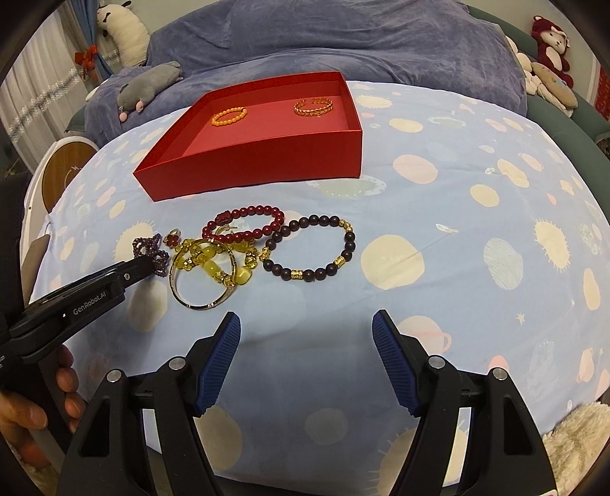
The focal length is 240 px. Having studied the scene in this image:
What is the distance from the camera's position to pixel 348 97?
0.748 ft

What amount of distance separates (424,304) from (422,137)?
219 mm

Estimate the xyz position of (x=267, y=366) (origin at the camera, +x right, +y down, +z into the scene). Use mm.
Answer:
(-24, 67, 132)

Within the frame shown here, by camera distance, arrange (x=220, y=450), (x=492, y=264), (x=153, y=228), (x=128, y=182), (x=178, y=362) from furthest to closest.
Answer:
(x=128, y=182)
(x=153, y=228)
(x=492, y=264)
(x=220, y=450)
(x=178, y=362)

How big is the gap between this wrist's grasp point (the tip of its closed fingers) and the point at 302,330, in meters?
0.016

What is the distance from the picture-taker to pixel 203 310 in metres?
0.158

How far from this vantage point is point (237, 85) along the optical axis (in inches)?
12.45

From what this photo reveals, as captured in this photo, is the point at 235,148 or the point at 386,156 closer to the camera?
the point at 235,148

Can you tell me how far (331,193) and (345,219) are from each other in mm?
34

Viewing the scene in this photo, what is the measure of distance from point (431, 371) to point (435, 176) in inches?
7.87

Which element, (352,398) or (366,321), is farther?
(366,321)

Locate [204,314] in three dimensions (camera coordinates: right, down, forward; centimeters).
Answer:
(-7.3, 4.1, 15.6)

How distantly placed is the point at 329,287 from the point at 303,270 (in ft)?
0.074

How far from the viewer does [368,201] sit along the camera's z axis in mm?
193

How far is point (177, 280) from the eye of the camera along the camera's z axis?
0.175 m

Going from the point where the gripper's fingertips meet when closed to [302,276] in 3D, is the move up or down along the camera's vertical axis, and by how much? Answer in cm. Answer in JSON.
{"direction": "up", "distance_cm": 2.4}

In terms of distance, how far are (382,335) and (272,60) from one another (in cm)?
110.9

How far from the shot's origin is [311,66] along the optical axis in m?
0.674

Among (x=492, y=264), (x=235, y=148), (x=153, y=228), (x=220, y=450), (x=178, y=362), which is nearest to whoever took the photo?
(x=178, y=362)

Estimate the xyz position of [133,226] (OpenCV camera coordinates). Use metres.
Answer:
(-0.204, -0.036, 0.223)

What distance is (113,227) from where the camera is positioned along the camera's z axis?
231 mm

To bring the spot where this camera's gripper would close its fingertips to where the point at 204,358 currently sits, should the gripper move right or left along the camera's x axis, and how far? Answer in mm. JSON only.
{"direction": "left", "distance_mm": 40}

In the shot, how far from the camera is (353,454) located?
9.6 centimetres

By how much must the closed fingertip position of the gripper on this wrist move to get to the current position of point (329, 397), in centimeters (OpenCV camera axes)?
(1.2, 4.4, -1.1)

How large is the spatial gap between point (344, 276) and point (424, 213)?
9.1 centimetres

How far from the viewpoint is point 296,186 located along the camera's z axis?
21.3 centimetres

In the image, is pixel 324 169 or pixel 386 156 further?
pixel 386 156
